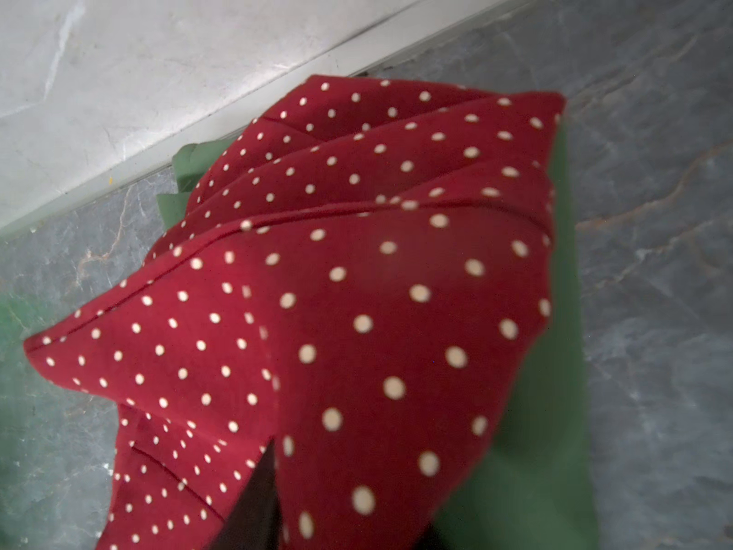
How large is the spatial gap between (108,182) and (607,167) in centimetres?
33.3

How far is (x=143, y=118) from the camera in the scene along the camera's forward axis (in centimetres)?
20.5

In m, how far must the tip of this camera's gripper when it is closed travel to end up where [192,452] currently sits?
0.092

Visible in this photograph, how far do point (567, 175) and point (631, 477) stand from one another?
0.104 meters

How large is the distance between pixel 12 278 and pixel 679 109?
517mm

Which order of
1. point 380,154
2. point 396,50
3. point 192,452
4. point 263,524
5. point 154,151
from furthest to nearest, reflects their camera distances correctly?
point 154,151 → point 396,50 → point 192,452 → point 380,154 → point 263,524

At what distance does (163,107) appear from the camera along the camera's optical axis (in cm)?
19.9

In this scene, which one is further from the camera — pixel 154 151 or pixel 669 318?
pixel 154 151

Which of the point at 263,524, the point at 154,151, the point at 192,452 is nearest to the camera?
the point at 263,524

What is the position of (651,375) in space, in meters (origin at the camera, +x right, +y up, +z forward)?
(0.098, -0.032, 0.120)

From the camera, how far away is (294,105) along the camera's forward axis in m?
0.141

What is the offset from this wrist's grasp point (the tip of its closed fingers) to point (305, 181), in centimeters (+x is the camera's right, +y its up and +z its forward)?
(-1.3, 8.5, 2.3)

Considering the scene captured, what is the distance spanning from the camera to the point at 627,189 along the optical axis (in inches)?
4.85

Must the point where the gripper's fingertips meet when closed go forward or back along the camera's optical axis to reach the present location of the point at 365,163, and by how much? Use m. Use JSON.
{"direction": "forward", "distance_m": 0.019}

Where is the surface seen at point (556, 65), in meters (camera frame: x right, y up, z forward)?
(0.074, 0.077, 0.131)

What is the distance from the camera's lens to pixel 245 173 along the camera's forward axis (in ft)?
0.425

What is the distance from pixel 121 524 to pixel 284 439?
0.503 ft

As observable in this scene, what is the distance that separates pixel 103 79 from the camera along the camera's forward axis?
0.168 m

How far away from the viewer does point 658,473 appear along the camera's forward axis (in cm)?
11.9

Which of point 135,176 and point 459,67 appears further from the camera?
point 135,176

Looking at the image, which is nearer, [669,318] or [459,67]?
[669,318]

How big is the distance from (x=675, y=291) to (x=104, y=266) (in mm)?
340

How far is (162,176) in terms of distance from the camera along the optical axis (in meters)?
0.207

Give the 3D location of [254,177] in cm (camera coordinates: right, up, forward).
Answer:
(-4.8, 3.9, 12.6)

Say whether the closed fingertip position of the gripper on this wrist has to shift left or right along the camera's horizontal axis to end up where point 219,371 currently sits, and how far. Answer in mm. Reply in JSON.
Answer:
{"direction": "left", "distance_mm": 44}

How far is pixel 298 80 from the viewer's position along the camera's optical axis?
18.2 cm

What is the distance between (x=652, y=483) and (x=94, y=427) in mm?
347
